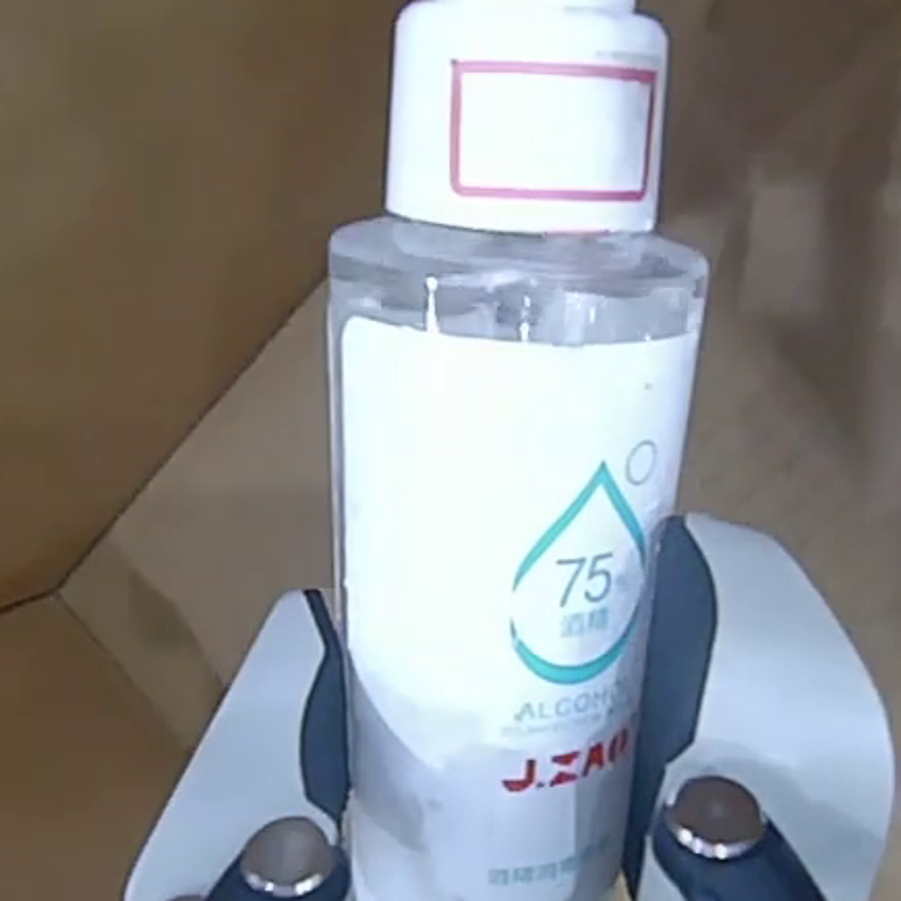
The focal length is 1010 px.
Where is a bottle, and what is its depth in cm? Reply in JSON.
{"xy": [512, 338], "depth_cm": 8.8}
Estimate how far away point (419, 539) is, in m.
0.098
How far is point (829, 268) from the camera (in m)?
0.169
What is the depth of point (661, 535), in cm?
10.8
